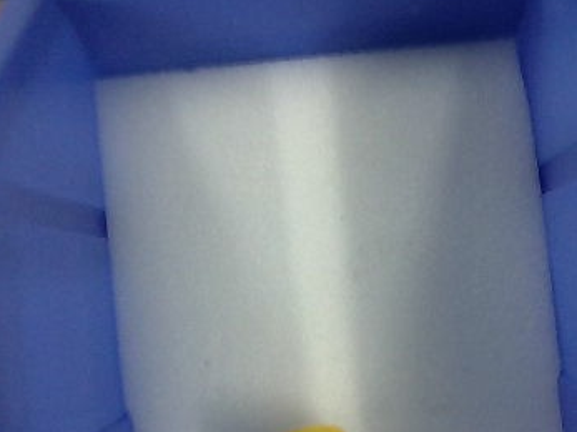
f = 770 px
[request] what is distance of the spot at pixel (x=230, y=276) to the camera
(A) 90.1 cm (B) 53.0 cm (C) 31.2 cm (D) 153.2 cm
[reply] C
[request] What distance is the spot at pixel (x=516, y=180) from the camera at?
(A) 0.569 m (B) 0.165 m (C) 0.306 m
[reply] C
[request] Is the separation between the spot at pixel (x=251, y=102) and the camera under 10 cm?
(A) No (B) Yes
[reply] A
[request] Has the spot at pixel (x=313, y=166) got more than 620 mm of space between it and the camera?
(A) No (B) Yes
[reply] A
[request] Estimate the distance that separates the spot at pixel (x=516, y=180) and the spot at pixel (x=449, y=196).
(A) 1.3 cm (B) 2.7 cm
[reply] B
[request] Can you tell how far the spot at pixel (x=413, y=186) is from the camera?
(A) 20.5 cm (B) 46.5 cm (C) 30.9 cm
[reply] C
